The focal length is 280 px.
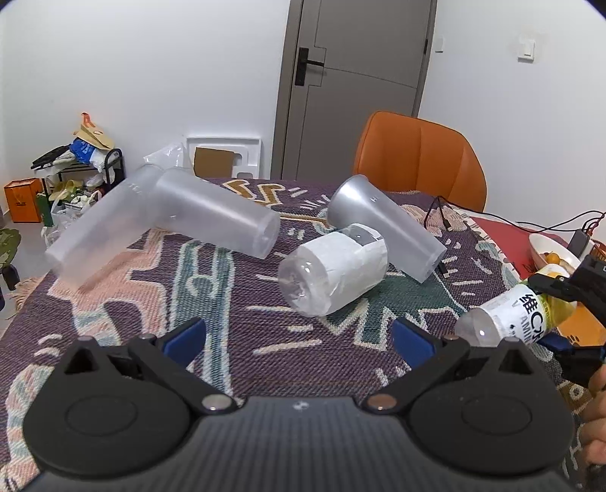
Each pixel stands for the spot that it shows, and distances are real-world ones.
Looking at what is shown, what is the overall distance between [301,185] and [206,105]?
123.2 cm

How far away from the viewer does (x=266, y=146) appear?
1.543 m

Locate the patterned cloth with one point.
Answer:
[227,333]

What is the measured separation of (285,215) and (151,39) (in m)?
1.541

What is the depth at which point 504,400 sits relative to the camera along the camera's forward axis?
4.8cm

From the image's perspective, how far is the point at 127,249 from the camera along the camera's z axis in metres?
0.292

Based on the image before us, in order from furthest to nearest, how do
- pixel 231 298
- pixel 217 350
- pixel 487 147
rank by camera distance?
1. pixel 487 147
2. pixel 231 298
3. pixel 217 350

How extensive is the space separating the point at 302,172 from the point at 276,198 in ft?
4.139

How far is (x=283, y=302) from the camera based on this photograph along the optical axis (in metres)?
0.262

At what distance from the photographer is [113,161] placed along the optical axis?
4.375ft

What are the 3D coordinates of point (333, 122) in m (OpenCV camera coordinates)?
(0.194, -0.745, 1.483)

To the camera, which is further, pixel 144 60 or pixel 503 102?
pixel 144 60

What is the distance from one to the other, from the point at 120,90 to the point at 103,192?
62.5 centimetres

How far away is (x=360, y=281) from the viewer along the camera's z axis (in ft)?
0.806

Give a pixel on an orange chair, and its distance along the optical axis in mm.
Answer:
(420,159), 749 mm

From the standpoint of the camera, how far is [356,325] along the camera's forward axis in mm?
248

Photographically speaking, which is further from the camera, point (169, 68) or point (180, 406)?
point (169, 68)

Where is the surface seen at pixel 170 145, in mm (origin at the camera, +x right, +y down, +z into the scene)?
(-719, -598, 1371)

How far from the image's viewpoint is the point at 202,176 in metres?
1.533
